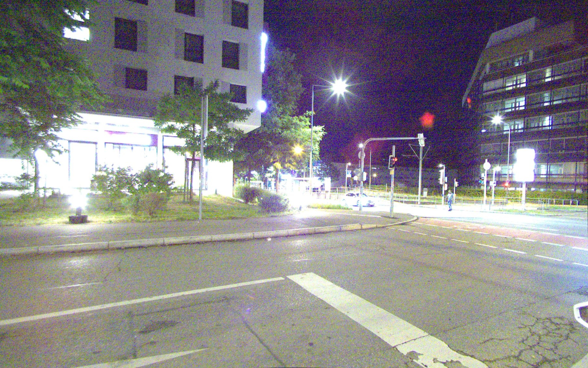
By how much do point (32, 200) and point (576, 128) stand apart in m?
63.4

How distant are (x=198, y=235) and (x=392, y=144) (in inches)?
417

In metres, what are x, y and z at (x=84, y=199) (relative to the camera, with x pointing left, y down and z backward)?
(8.67, 0.54, -12.32)

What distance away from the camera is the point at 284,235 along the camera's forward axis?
27.0 ft

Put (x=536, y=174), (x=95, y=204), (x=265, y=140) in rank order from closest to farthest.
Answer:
(x=95, y=204), (x=265, y=140), (x=536, y=174)

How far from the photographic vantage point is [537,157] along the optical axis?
50.8m

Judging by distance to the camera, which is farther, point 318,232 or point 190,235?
point 318,232

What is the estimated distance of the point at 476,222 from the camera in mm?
13075

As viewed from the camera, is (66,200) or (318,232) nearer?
(318,232)

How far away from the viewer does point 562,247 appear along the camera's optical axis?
7584mm

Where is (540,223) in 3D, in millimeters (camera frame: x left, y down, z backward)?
(-10881, 1592, -13415)

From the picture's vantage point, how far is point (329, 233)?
862cm

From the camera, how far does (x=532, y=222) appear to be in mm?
13583

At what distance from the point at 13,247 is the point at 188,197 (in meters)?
9.14

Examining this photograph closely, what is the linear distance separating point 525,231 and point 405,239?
562 centimetres

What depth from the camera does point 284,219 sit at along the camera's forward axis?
1006 cm

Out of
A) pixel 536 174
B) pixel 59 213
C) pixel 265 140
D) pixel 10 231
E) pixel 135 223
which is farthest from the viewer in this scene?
pixel 536 174

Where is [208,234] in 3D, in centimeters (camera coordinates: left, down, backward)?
(213, 113, -729)

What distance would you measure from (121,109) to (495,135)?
61.8m

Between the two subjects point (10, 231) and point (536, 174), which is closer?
point (10, 231)

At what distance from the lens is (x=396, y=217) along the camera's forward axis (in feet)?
44.9

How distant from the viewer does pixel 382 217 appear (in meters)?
13.4

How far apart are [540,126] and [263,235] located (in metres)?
67.0
